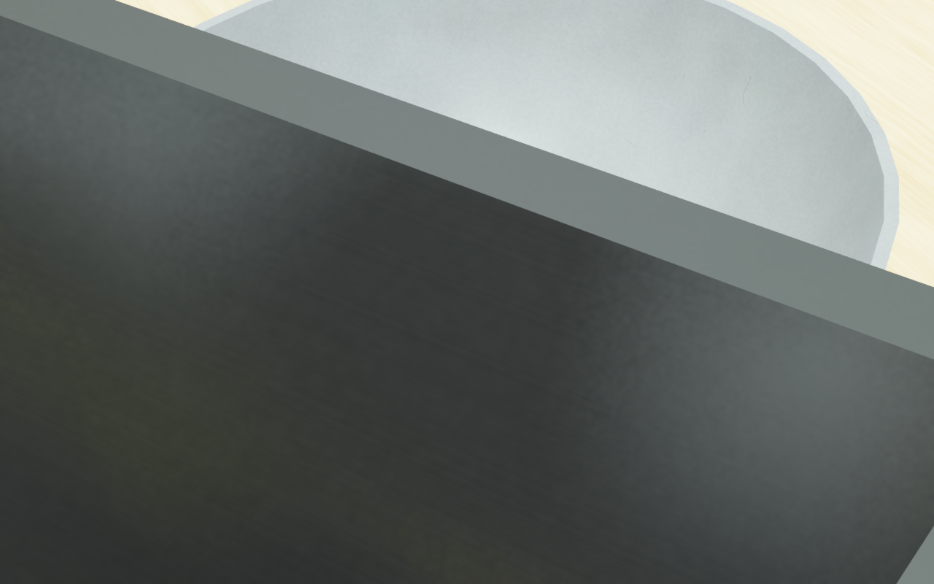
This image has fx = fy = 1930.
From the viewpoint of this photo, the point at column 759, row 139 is 44cm away.
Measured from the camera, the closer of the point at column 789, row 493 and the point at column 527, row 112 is the point at column 789, row 493.
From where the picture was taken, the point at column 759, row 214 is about 44cm away.
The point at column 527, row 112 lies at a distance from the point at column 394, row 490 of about 25cm.
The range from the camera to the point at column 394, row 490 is 24cm.
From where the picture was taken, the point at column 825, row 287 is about 19cm away.
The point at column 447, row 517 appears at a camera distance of 24cm.
